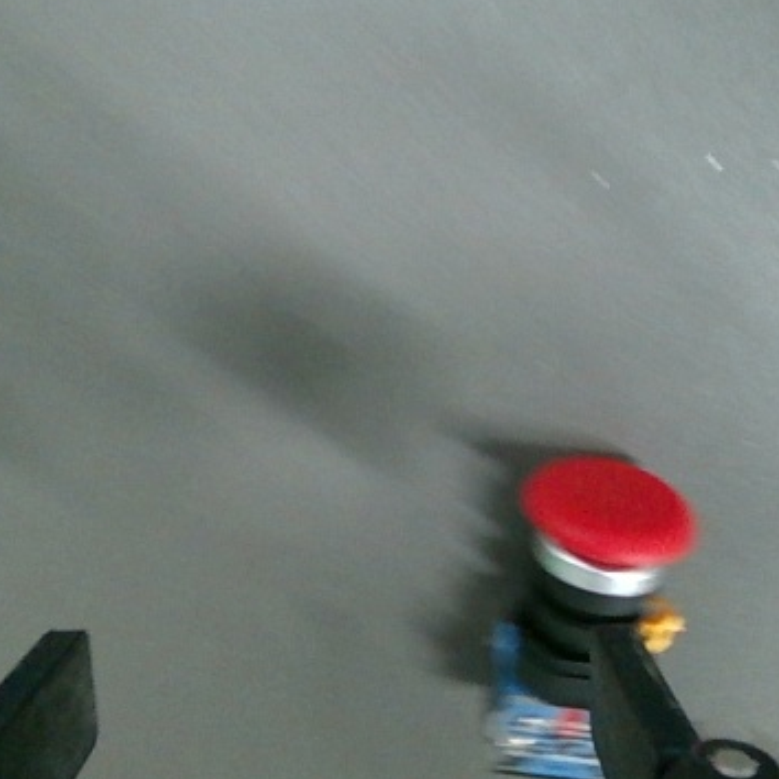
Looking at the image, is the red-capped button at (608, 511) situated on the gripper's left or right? Right.
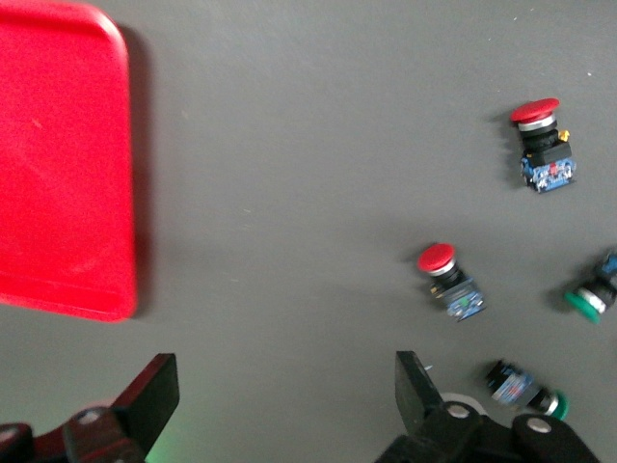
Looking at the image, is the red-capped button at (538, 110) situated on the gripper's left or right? Right.
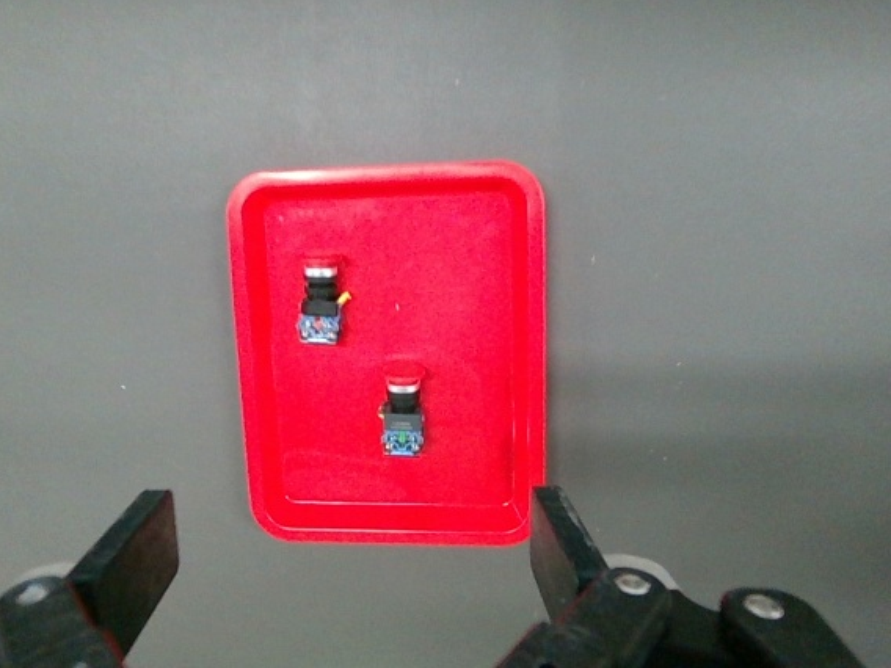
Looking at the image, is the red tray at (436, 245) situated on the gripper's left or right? Right.
